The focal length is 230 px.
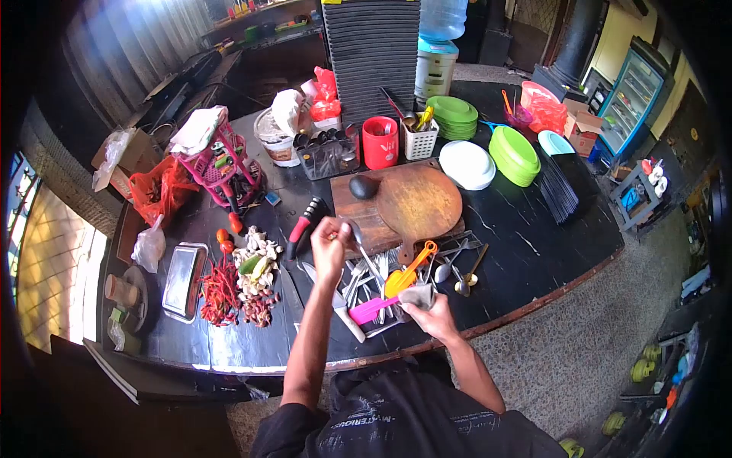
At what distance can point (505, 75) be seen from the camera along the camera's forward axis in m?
2.513

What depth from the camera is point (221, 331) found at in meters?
0.569

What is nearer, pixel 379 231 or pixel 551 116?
pixel 379 231

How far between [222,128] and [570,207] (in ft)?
3.738

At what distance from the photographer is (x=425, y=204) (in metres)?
0.684

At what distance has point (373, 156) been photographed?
0.760 metres

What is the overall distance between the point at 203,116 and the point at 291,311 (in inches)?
25.74

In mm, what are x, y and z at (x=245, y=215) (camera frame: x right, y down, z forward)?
(-438, -42, 753)

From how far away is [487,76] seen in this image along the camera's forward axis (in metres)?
2.412

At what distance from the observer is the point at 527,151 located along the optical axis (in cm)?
68.3

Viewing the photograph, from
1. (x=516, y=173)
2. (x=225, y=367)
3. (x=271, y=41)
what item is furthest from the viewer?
(x=271, y=41)

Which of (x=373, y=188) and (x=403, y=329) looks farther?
(x=373, y=188)

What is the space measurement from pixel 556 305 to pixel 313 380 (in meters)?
1.792

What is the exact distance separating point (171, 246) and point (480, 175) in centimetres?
125.4

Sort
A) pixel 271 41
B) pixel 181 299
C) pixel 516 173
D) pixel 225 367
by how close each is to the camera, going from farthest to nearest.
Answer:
1. pixel 271 41
2. pixel 516 173
3. pixel 181 299
4. pixel 225 367

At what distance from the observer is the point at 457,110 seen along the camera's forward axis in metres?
0.824

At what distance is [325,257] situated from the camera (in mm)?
419

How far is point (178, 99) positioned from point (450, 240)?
201.7cm

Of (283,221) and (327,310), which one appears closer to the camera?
(327,310)

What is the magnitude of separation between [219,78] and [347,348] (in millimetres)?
2312

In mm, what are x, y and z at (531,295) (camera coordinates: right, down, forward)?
(515, 213, 584)

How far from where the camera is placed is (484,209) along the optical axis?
28.32 inches

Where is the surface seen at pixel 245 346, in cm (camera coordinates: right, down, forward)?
(-36.1, 34.9, 55.3)
